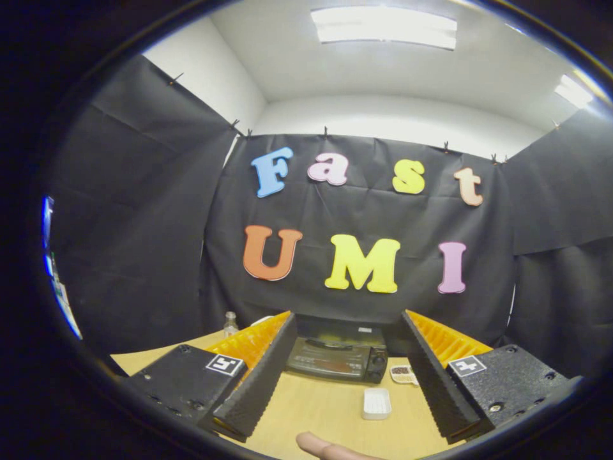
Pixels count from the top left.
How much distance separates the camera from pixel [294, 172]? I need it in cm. 115.5 cm
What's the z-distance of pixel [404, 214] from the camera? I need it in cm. 96.1 cm
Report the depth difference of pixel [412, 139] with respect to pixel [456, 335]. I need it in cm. 106.4 cm
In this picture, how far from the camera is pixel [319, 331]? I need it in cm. 64.5 cm
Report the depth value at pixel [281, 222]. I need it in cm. 107.3 cm
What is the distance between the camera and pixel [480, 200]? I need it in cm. 85.1 cm
